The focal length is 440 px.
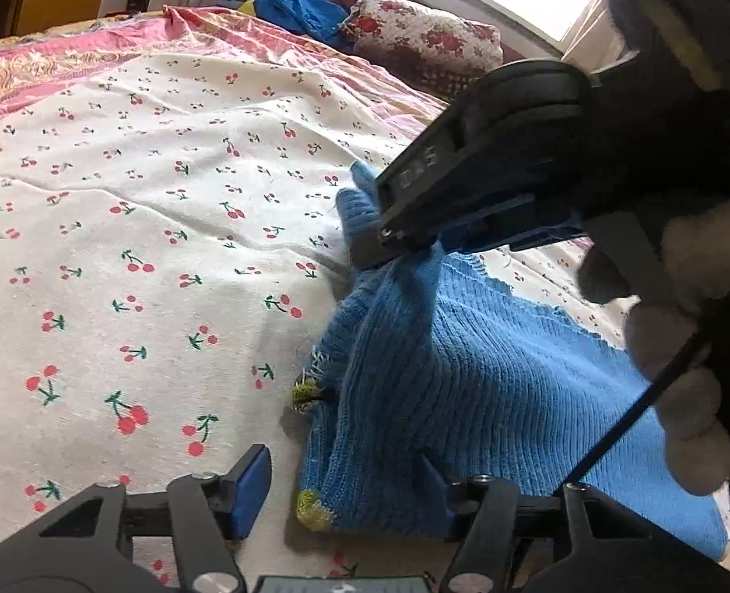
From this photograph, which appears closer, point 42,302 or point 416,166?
point 416,166

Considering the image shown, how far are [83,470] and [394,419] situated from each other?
4.43 inches

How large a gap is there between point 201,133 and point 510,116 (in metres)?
0.28

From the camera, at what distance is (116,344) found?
0.16m

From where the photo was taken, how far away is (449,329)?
7.22 inches

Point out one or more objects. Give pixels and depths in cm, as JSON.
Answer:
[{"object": "small blue knit garment", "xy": [456, 357], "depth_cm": 17.1}, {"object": "cherry-print sheet", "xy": [105, 242], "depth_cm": 19.2}]

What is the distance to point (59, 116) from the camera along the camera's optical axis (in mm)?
273

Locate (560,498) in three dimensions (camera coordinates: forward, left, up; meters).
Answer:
(0.086, -0.047, -0.046)

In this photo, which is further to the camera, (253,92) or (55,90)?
(253,92)

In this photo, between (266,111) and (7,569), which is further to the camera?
(266,111)

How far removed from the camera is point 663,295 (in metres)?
0.11

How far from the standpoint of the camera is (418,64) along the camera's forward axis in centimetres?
147.8

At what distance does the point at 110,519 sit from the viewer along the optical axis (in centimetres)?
6.7

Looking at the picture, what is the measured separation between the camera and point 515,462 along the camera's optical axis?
0.540 ft

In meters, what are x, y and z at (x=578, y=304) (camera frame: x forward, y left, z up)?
(0.453, -0.242, -0.003)

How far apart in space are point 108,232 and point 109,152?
0.349ft

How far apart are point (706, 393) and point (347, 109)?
497 millimetres

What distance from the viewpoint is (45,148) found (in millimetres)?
242
